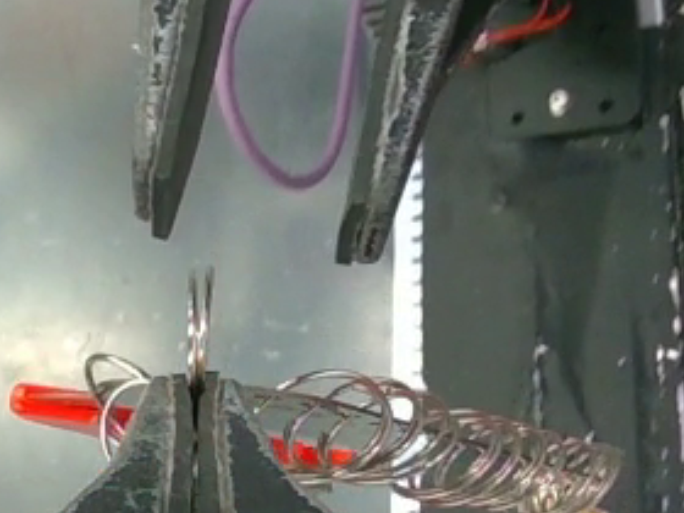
1. Is the surface at (638, 477) or the surface at (145, 86) the nearer one? Format: JSON
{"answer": "surface at (145, 86)"}
2. From where this photo was taken, how far away is the surface at (609, 89)? Answer in centimetres. Format: JSON
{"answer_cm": 50.3}
3. Which one is less deep in the scene, the surface at (13, 462) or the surface at (624, 247)? Format: JSON
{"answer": "surface at (624, 247)"}
4. What's the distance to the surface at (6, 243) from the camera position? Answer in centimetres. Format: JSON
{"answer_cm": 62.2}
5. Looking at this photo, what's the depth of the surface at (502, 91)? Answer in centimetres. Format: JSON
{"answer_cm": 52.1}
